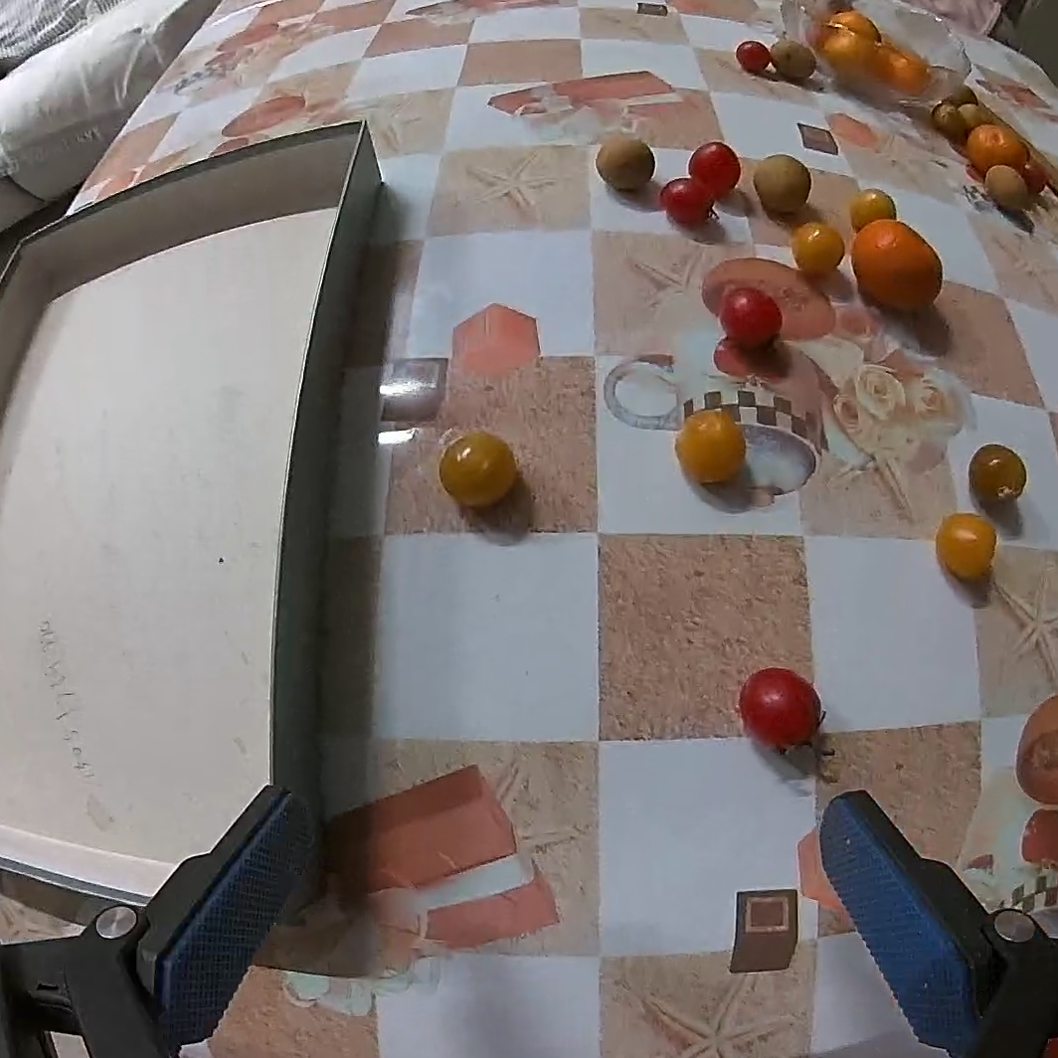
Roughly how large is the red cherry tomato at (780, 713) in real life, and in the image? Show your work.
Physical size ≈ 2.2 cm
Edges: (780, 668), (780, 748)
Apparent size = 748 − 668 = 80 px
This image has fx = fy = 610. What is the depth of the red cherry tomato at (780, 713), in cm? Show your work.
Depth = focal length × physical size ÷ apparent size = 610 × 2.2 ÷ 80 = 16.8 cm
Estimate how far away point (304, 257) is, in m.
0.204
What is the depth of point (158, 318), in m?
0.199
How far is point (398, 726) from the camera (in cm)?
17.3
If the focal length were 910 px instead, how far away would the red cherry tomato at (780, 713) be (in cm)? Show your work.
Depth = focal length × physical size ÷ apparent size = 910 × 2.2 ÷ 80 = 25.0 cm
